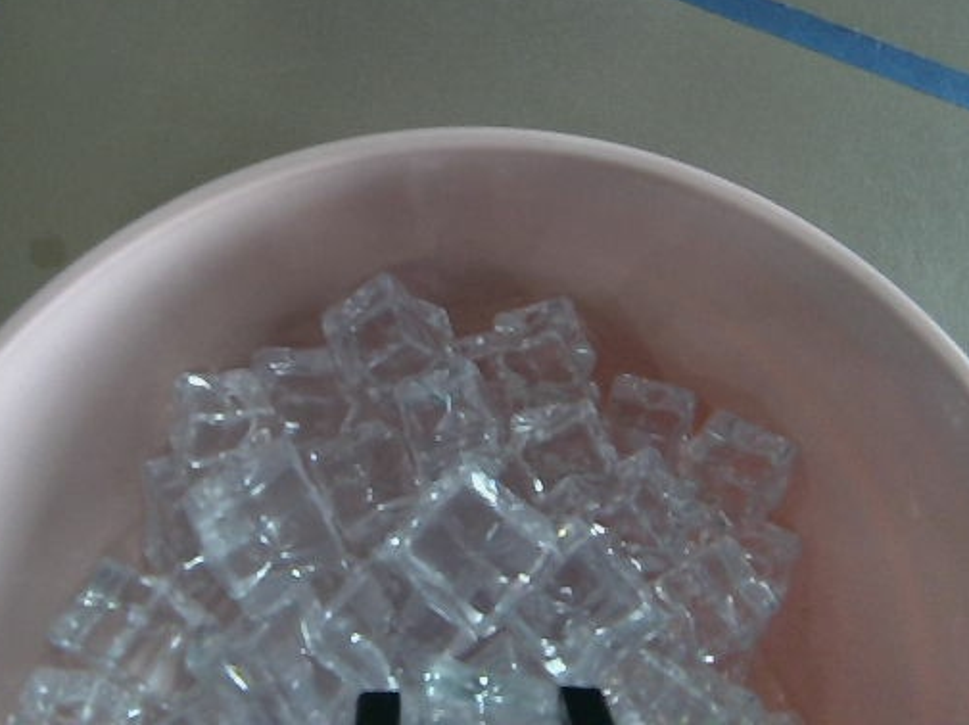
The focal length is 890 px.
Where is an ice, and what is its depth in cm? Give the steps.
Location: (737, 461)
Edge pixels: (688, 443), (784, 491)
Size in pixels = √((784 − 688)² + (491 − 443)²) = 107 px
Real size ≈ 2.2 cm
Distance from the camera = focal length × real size / size in pixels = 890 × 2.2 / 107 = 18.3 cm
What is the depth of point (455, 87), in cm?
24.9
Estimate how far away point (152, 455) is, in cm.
18.9
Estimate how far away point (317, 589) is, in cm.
18.0
